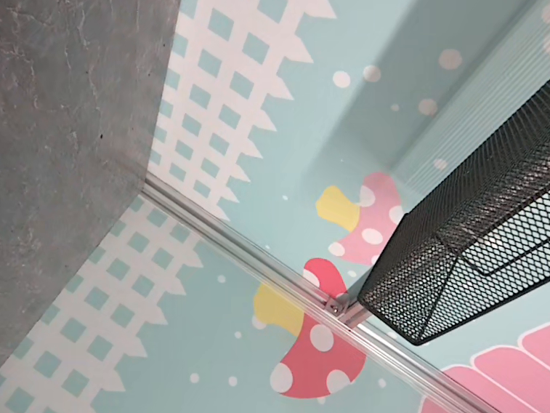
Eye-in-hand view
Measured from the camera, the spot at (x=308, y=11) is 549 millimeters away.
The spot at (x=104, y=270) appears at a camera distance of 797 millimeters.
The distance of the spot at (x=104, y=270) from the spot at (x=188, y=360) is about 199 millimeters.
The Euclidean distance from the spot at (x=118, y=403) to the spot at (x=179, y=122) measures 413 millimeters.
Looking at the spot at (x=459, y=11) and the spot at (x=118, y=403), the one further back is the spot at (x=118, y=403).
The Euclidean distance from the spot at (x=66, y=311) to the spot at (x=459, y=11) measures 654 millimeters.
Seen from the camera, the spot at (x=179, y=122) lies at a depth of 754 millimeters.
